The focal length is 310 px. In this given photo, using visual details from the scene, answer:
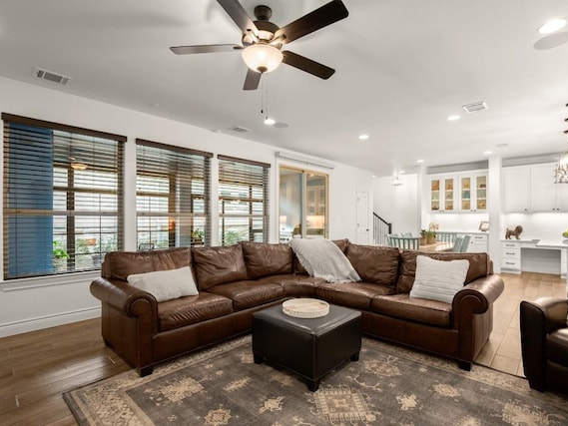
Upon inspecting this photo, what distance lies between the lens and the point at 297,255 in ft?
14.0

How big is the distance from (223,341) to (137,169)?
264 centimetres

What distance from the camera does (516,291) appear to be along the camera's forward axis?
5.11 meters

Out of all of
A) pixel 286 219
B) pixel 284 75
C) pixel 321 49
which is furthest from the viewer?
pixel 286 219

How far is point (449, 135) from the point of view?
5194 millimetres

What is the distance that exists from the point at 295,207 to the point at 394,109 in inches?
126

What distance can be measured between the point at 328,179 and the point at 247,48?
18.3ft

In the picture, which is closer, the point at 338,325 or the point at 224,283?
the point at 338,325

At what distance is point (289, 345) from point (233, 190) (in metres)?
3.57

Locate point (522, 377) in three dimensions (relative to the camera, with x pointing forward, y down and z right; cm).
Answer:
(231, 125, 181)

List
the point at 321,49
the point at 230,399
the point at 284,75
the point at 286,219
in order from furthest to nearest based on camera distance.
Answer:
1. the point at 286,219
2. the point at 284,75
3. the point at 321,49
4. the point at 230,399

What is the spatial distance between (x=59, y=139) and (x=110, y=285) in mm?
2072

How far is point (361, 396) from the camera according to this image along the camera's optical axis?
2.09 metres

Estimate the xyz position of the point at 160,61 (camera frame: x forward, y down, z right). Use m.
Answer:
(2.86, -1.41, -1.15)

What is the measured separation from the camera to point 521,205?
272 inches

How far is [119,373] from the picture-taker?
2431 mm

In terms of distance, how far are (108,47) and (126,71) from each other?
1.41 ft

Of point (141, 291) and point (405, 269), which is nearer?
point (141, 291)

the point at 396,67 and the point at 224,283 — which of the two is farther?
the point at 224,283

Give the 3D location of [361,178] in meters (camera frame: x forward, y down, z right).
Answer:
(8.65, -0.99, 2.21)

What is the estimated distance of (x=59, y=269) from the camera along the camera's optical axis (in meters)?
3.62

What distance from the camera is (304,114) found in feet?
14.0

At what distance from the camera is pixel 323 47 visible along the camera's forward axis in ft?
8.45
